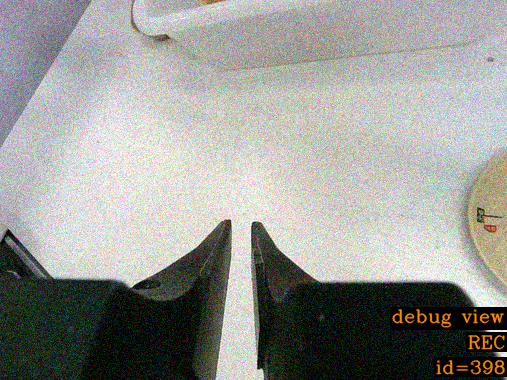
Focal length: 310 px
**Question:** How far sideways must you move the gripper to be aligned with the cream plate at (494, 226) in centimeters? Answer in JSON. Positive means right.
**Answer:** {"right_cm": 21.3}

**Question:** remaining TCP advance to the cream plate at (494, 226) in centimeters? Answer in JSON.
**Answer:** {"estimate_cm": 6.5}

